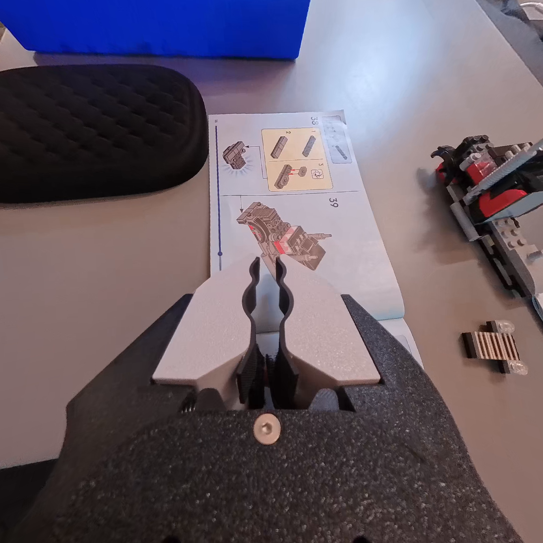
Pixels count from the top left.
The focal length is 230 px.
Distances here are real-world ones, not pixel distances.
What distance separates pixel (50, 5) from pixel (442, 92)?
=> My estimate is 37 centimeters.
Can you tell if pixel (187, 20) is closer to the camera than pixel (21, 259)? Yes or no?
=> no
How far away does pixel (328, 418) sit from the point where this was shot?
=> 5 centimeters, roughly.
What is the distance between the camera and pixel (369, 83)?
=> The depth is 24 centimeters.
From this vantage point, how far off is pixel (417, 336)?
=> Looks like 15 centimeters.
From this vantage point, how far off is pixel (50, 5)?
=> Maybe 19 centimeters.
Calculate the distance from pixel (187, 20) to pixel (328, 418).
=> The distance is about 31 centimeters.
